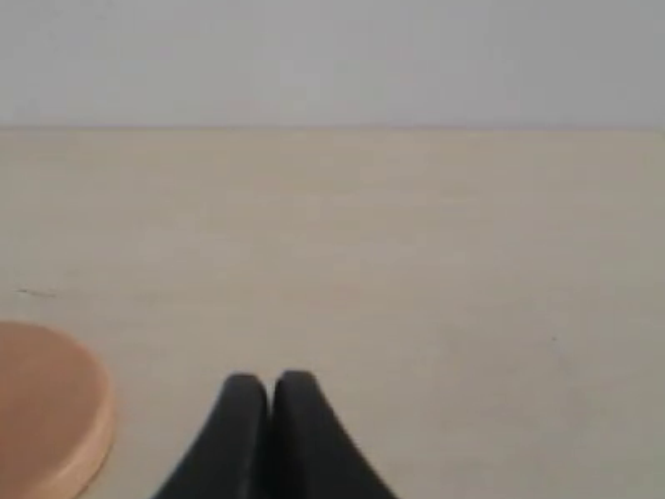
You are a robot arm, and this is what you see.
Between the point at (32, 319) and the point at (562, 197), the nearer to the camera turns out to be the point at (32, 319).
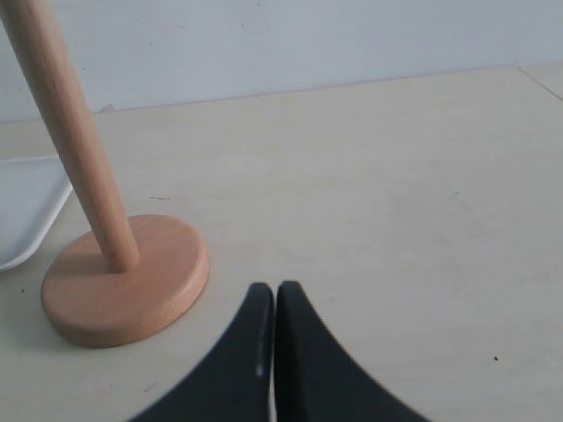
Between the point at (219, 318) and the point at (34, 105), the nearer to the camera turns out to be the point at (219, 318).
